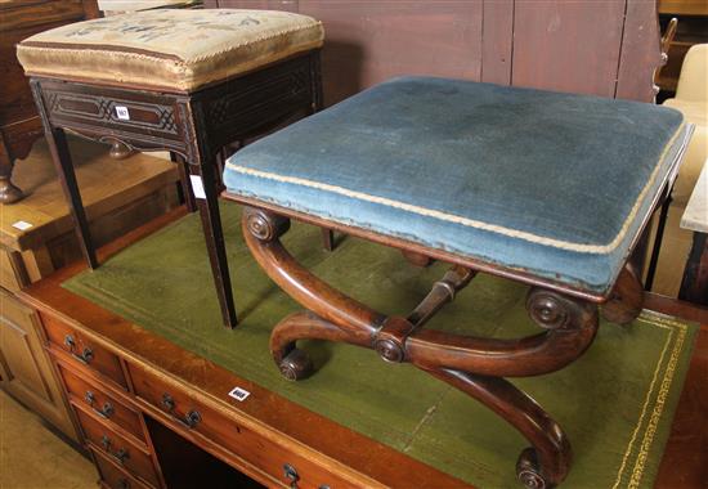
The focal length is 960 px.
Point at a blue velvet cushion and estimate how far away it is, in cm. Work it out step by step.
Pixel: (475, 174)
Edges: (232, 158), (661, 182)
Apparent size = sqrt((661 - 232)^2 + (182 - 158)^2) = 430 px
Physical size: about 53.6 cm
Depth = focal length * physical size / apparent size = 960 * 53.6 / 430 = 119.7 cm
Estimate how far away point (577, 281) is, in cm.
108.9
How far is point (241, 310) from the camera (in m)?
1.646
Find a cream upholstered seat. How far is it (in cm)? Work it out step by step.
Pixel: (169, 48)
Edges: (19, 58), (323, 35)
Apparent size = sqrt((323 - 19)^2 + (58 - 35)^2) = 305 px
Physical size: about 47.4 cm
Depth = focal length * physical size / apparent size = 960 * 47.4 / 305 = 149.2 cm
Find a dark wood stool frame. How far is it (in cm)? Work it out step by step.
Pixel: (179, 134)
Edges: (50, 149), (321, 106)
Apparent size = sqrt((321 - 50)^2 + (149 - 106)^2) = 274 px
Physical size: about 44.1 cm
Depth = focal length * physical size / apparent size = 960 * 44.1 / 274 = 154.5 cm
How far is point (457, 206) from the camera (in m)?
1.131
